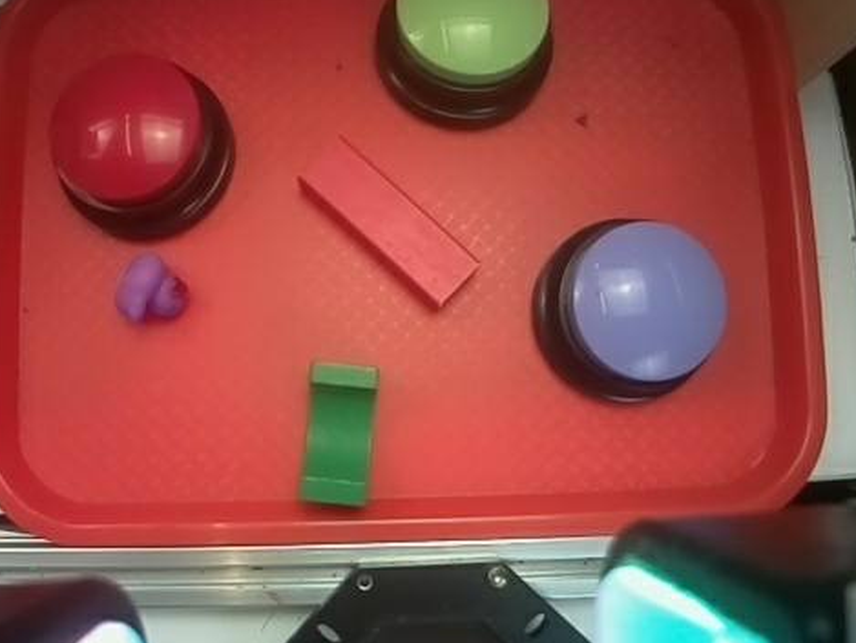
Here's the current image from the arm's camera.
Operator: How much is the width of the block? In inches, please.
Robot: about 1.2in
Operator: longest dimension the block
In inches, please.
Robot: about 2.4in
